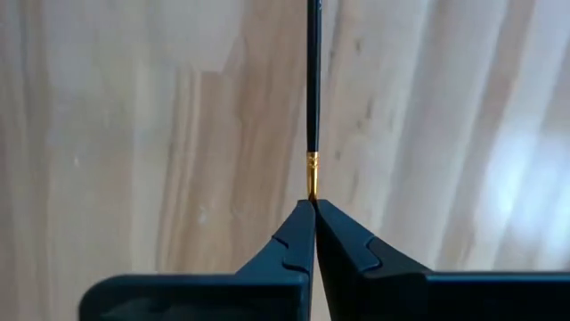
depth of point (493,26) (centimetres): 15.1
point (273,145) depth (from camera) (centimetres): 14.7
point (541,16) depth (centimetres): 15.4
